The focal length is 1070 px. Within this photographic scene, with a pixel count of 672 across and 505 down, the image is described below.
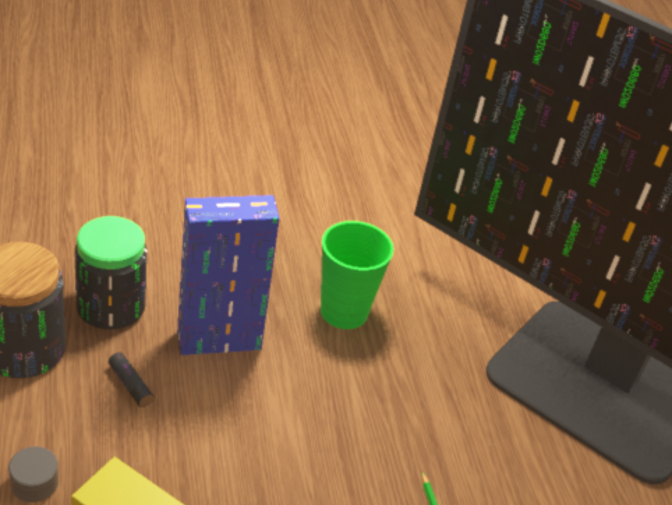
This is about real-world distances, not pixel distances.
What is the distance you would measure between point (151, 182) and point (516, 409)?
0.531 meters

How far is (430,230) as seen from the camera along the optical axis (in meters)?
1.345

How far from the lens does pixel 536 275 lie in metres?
1.160

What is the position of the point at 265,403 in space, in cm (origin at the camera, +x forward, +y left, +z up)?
(110.4, 7.3, -15.6)

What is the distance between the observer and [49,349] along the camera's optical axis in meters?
1.069

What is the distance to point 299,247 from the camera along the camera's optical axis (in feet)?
4.225

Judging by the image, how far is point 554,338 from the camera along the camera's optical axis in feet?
4.003

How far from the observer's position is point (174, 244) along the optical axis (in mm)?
1261

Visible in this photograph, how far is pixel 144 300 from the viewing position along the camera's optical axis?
115.5 cm

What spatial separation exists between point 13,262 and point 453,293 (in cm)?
51.0

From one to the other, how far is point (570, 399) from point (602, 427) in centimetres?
4.5

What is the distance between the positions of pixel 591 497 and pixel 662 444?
109 millimetres

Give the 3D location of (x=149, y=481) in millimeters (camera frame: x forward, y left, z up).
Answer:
(971, 169, -208)

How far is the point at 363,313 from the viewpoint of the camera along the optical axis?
3.889ft

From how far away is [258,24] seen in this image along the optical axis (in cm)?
165.3

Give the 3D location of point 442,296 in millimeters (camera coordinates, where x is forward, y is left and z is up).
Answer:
(1260, -125, -51)

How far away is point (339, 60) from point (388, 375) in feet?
2.031
